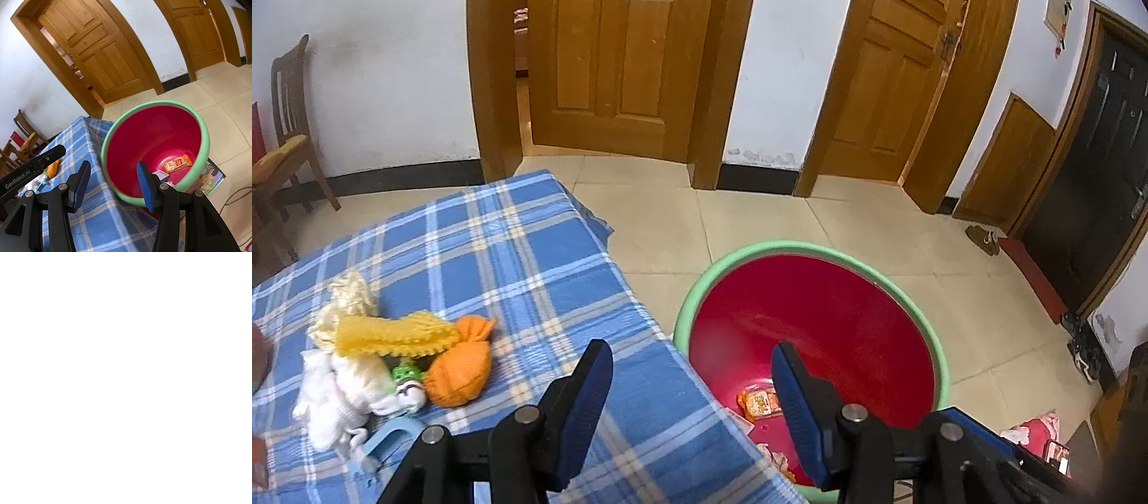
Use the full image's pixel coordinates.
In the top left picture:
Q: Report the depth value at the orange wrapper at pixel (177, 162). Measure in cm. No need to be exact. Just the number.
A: 39
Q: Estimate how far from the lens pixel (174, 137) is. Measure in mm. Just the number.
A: 362
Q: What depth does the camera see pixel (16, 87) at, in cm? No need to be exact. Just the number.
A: 114
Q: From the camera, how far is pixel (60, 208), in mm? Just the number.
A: 49
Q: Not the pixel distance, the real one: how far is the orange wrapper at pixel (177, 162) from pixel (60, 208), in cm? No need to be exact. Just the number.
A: 41
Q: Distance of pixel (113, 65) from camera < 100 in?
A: yes
